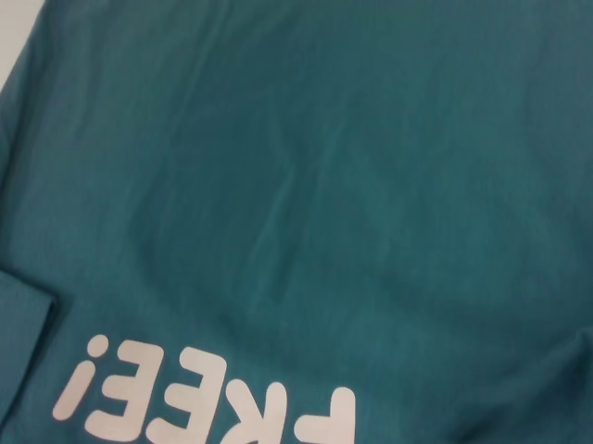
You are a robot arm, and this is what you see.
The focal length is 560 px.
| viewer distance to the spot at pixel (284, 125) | 37.8 centimetres |
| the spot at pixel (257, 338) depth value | 31.6 centimetres |
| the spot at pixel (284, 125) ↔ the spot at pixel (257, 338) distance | 14.6 centimetres |
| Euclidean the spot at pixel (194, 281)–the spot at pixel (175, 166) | 9.0 centimetres |
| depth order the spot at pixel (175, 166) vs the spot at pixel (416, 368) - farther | The spot at pixel (175, 166) |
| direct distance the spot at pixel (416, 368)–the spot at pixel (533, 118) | 16.2 centimetres |
